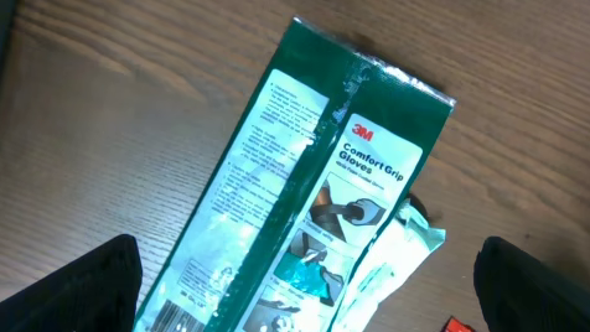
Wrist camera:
Fingertips: closer than 50 cm to the packet seen at (342, 122)?
(A) Yes
(B) No
Answer: A
